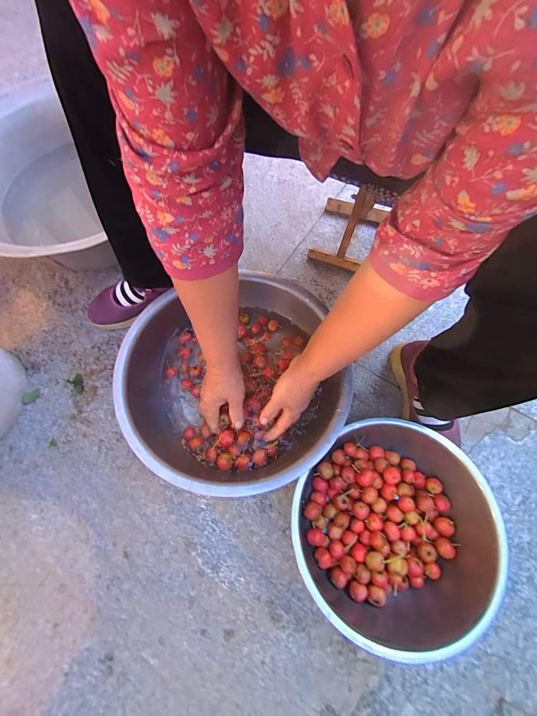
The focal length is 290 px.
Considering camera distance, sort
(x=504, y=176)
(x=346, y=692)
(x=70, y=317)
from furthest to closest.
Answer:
(x=70, y=317)
(x=346, y=692)
(x=504, y=176)

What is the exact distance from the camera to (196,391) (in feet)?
1.827

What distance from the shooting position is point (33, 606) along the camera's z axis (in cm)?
47.3

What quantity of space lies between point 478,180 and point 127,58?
0.244 metres

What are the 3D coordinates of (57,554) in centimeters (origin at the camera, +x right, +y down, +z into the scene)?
(-35.8, 33.3, 49.3)

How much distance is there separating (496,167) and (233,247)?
24.2 cm

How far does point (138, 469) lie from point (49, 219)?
64.7cm

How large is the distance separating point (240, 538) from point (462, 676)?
400 mm

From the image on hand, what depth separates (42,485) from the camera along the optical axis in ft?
1.740

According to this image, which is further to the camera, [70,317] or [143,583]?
[70,317]

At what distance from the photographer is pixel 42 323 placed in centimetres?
64.6

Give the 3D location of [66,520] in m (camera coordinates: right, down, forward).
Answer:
(-0.355, 0.285, 0.511)

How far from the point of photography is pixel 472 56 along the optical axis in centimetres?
13.4

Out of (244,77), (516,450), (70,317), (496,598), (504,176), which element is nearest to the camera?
(504,176)

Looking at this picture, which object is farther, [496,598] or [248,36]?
[496,598]

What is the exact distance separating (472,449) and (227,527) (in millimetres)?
488

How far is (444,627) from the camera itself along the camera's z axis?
0.435 m

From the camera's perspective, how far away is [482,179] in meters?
0.190

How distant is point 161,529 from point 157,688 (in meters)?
0.212

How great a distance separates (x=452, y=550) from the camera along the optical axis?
0.465 metres

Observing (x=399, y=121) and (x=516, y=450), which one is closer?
(x=399, y=121)

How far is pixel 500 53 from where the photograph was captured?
127 mm

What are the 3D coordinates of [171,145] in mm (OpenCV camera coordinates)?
(-79, -173, 237)
